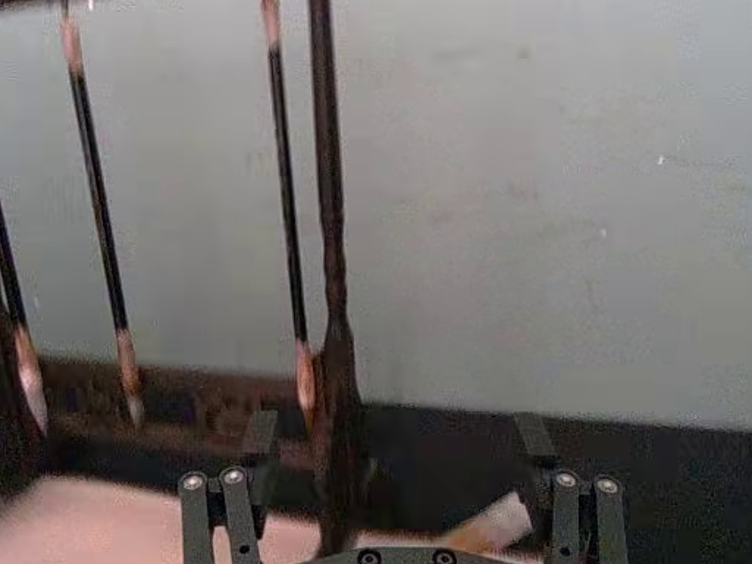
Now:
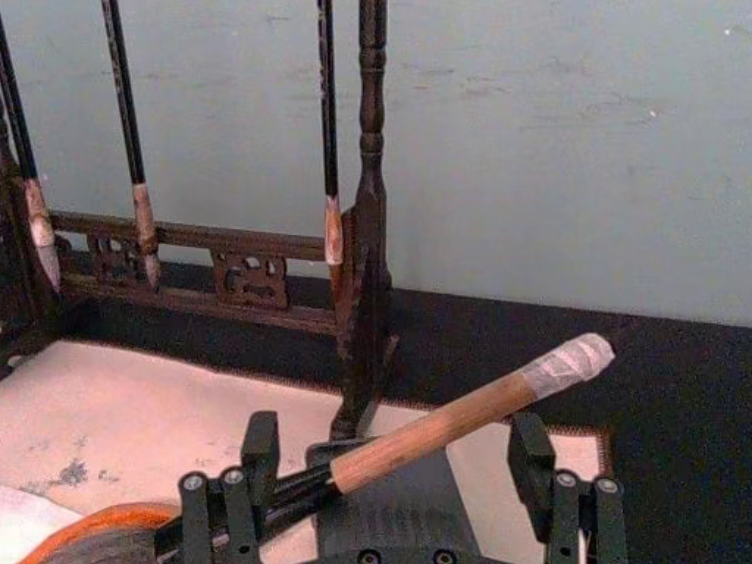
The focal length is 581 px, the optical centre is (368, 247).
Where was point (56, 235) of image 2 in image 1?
[44, 380]
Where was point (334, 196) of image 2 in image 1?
[303, 341]
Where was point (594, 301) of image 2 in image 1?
[569, 409]
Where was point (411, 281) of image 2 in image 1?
[393, 397]
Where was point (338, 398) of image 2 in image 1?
[316, 534]
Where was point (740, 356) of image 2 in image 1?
[711, 462]
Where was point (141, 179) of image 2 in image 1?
[124, 326]
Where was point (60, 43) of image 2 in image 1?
[52, 183]
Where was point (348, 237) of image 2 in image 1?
[319, 380]
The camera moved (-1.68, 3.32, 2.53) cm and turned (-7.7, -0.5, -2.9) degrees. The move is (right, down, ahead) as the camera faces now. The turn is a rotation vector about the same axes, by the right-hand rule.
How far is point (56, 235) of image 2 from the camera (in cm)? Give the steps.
Match in image 1: (44, 380)
Lens distortion: small
With the camera's turn undone = (44, 380) rotated by (7.7, 0.5, 2.9) degrees = (53, 284)
Parallax in y = 284 - 235 = 49 px
Pixels from centre = 284 - 247 = 37 px
Depth = (focal length * move down - pixels from centre * move ahead) / parallax = (581 * 3.32 - 37 * 2.53) / 49 = (1928.92 - 93.61) / 49 = 1835.31 / 49 = 37.5 cm
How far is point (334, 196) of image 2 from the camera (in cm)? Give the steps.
Match in image 1: (303, 341)
Lens distortion: small
With the camera's turn undone = (303, 341) rotated by (7.7, 0.5, 2.9) degrees = (306, 259)
Parallax in y = 259 - 196 = 63 px
Pixels from centre = 259 - 247 = 12 px
Depth = (focal length * move down - pixels from centre * move ahead) / parallax = (581 * 3.32 - 12 * 2.53) / 63 = (1928.92 - 30.36) / 63 = 1898.56 / 63 = 30.1 cm
